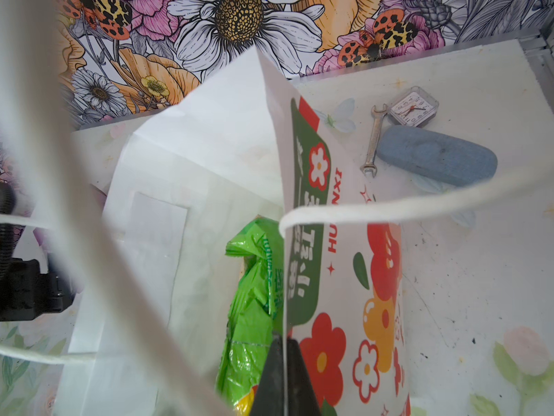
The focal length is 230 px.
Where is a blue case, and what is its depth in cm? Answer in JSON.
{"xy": [436, 154], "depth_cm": 34.1}
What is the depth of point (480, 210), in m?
0.33
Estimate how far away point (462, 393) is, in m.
0.27
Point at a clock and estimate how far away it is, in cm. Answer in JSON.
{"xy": [412, 107], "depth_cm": 39.1}
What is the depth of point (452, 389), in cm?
26.9
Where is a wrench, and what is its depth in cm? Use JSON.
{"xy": [374, 140], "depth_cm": 41.5}
